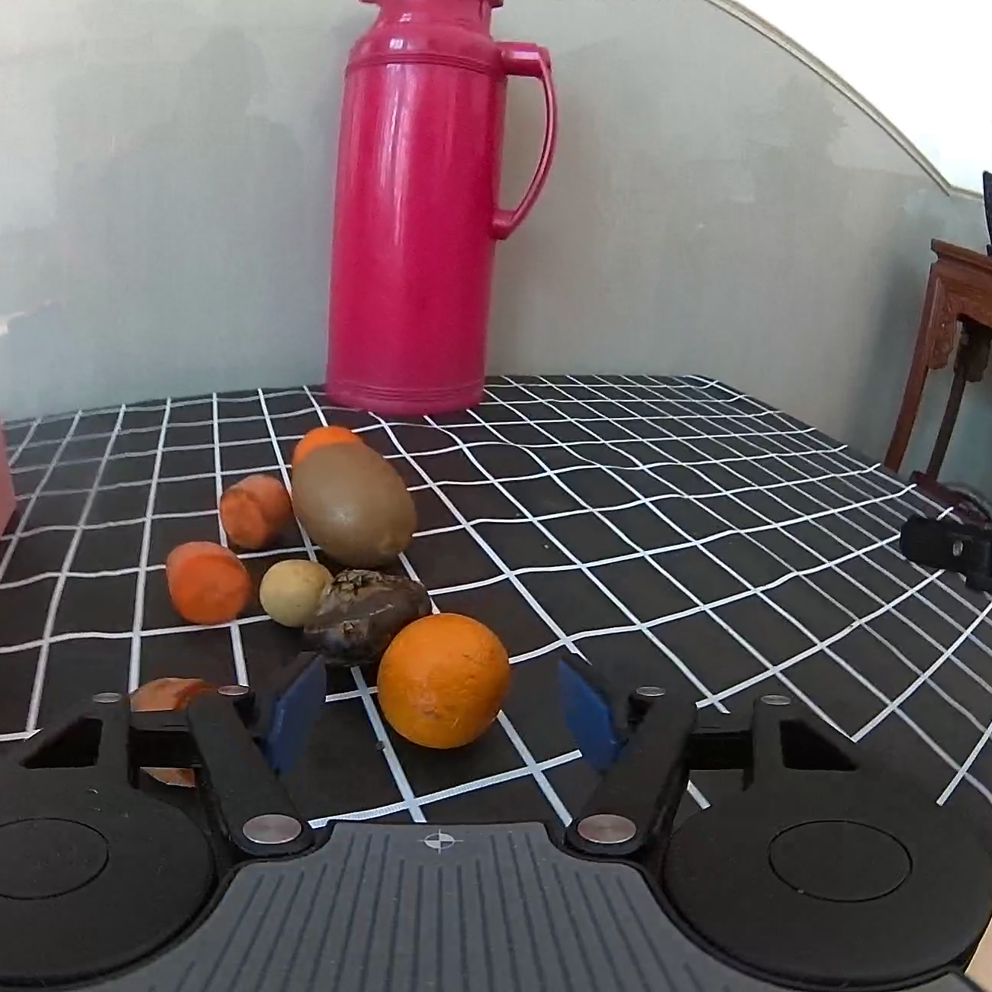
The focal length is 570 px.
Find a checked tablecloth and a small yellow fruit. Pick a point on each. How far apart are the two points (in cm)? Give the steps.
Checked tablecloth: pixel (632, 520), depth ≈ 29.9 cm
Small yellow fruit: pixel (294, 592), depth ≈ 19.2 cm
Gap across the image ≈ 15.7 cm
Depth gap = 29.9 − 19.2 = 10.7 cm
Distance = √(gap across the image² + depth gap²) = √(15.7² + 10.7²) = 19.0 cm
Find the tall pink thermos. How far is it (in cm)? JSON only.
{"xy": [418, 207], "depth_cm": 35.9}
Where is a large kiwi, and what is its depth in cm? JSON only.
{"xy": [353, 504], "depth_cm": 22.3}
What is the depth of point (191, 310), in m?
0.434
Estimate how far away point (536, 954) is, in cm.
4.2
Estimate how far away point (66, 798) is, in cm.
5.7
